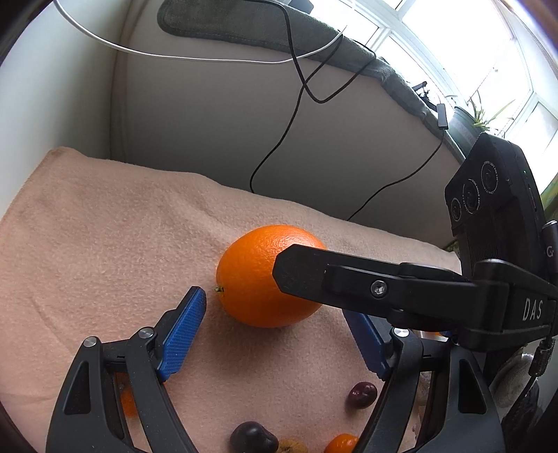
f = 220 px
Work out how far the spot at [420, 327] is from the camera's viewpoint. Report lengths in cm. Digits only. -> 5.0
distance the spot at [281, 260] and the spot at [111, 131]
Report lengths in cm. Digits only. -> 35.5
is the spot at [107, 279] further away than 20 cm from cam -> no
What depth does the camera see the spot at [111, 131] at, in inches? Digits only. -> 9.5
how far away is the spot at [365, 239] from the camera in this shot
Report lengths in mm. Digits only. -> 250
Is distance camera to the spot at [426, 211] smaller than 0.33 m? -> no
